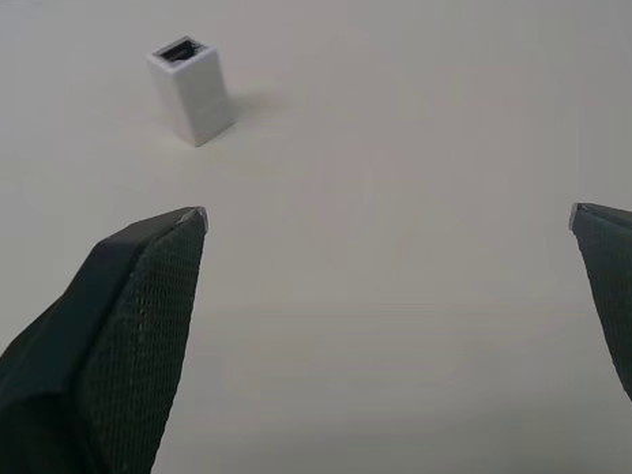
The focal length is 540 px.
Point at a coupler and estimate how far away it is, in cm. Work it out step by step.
Position in the image: (191, 90)
Opposite edges: (175, 42), (214, 136)
Apparent span = √((214 - 175)² + (136 - 42)²) = 102 px
Real span ≈ 3.6 cm
Distance from the camera = focal length × real span / apparent span = 540 × 3.6 / 102 = 19.1 cm
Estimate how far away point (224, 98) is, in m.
0.201
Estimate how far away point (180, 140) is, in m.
0.201
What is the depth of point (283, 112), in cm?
21.0
